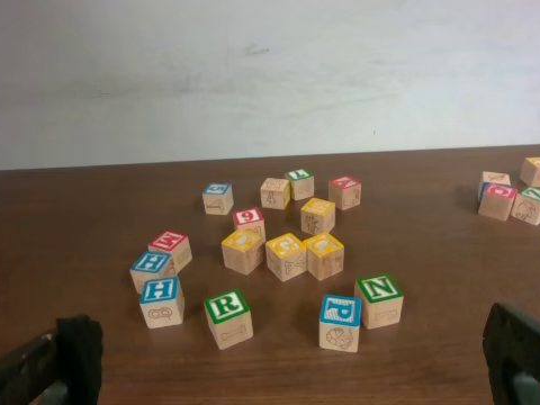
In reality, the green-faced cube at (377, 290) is 32 mm wide.
